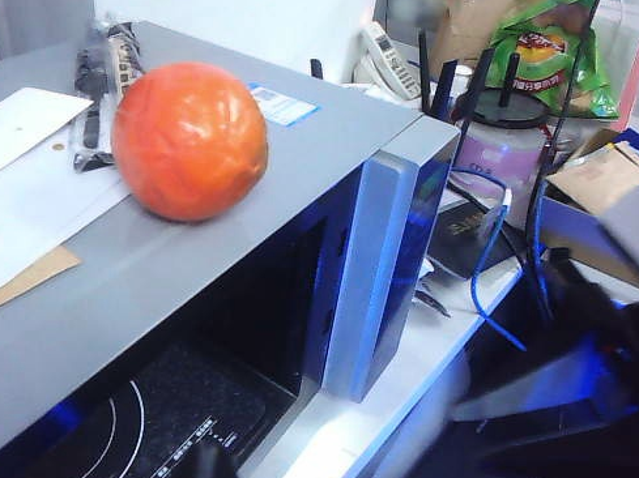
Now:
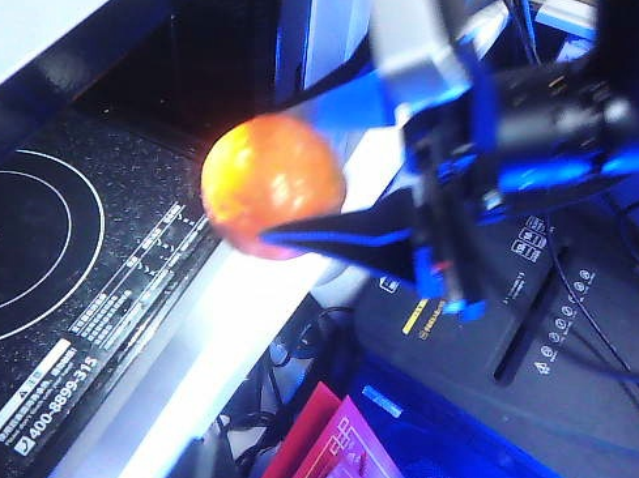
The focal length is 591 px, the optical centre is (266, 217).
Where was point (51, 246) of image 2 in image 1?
[96, 445]
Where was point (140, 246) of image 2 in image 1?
[172, 456]
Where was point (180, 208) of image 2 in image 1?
[212, 423]
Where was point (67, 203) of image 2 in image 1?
[114, 406]
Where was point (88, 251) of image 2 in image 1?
[126, 456]
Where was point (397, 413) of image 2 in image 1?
out of view
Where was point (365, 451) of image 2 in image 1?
out of view
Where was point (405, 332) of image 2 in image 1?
out of view
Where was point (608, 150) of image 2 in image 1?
moved
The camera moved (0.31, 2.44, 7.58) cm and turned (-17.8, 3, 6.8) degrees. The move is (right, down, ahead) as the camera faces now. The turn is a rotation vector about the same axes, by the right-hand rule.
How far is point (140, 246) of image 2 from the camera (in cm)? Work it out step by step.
Same point in image 1: (172, 456)
Lens distortion: small
With the camera's turn undone = (172, 456) rotated by (17.8, -3, -6.8) degrees = (165, 272)
Shift in y = 272 - 246 = 26 px
Pixels from centre = 272 - 217 = 55 px
Depth = (focal length * move down - pixels from centre * move ahead) / shift = (591 * 2.44 - 55 * 7.58) / 26 = (1442.04 - 416.9) / 26 = 1025.14 / 26 = 39.4 cm
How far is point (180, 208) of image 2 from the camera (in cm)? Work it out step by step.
Same point in image 1: (212, 423)
Lens distortion: small
With the camera's turn undone = (212, 423) rotated by (17.8, -3, -6.8) degrees = (197, 239)
Shift in y = 239 - 208 = 31 px
Pixels from centre = 239 - 217 = 22 px
Depth = (focal length * move down - pixels from centre * move ahead) / shift = (591 * 2.44 - 22 * 7.58) / 31 = (1442.04 - 166.76) / 31 = 1275.28 / 31 = 41.1 cm
